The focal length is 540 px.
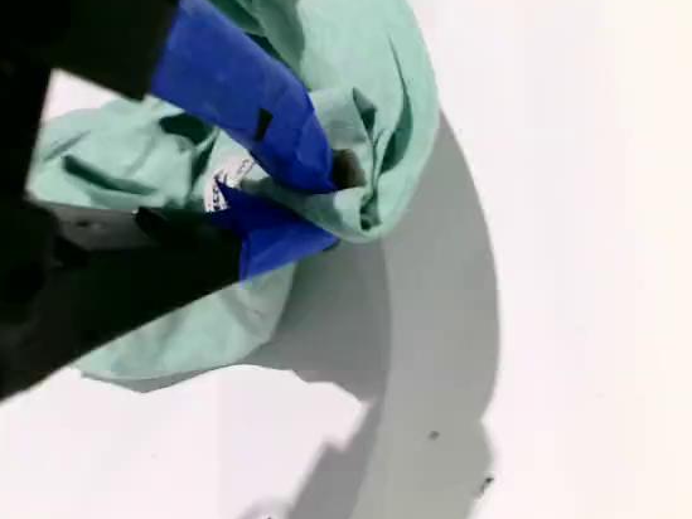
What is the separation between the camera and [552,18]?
0.489 ft

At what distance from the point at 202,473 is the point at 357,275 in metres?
0.098

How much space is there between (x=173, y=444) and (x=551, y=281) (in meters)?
0.152

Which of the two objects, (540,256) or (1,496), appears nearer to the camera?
(540,256)

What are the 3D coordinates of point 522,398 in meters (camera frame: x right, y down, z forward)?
(0.046, 0.040, 0.142)

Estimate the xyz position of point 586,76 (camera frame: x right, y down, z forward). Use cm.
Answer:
(6.5, -5.5, 14.2)

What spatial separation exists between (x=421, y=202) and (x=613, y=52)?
67 millimetres

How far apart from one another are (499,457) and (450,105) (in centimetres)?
11.1

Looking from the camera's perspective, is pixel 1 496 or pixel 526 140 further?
pixel 1 496

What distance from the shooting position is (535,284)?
14.4cm

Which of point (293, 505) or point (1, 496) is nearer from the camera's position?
point (293, 505)

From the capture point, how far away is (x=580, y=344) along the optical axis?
135 mm

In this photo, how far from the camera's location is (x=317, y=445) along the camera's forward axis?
0.579 feet

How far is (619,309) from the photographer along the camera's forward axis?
0.431ft

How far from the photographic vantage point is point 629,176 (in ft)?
0.437

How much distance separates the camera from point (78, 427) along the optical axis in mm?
238

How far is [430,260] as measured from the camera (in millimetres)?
161

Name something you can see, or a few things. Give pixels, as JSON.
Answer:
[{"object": "tshirt", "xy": [366, 61]}]
